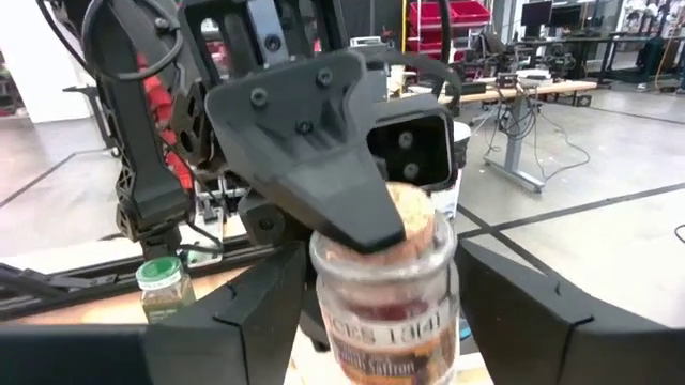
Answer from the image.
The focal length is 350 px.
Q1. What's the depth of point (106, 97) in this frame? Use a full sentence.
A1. From the lens, point (106, 97) is about 39.1 cm away.

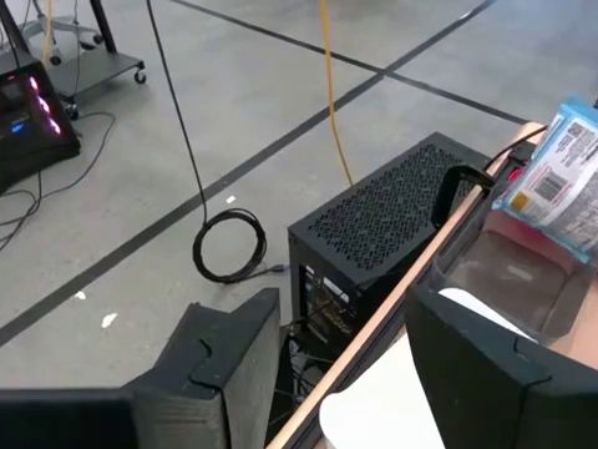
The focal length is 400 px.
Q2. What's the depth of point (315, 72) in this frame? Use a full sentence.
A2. From the lens, point (315, 72) is about 269.8 cm away.

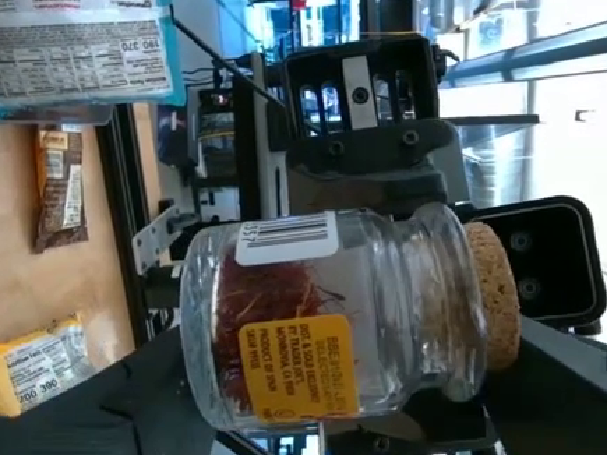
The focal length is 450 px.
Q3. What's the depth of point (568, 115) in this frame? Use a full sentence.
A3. From the lens, point (568, 115) is about 359.0 cm away.

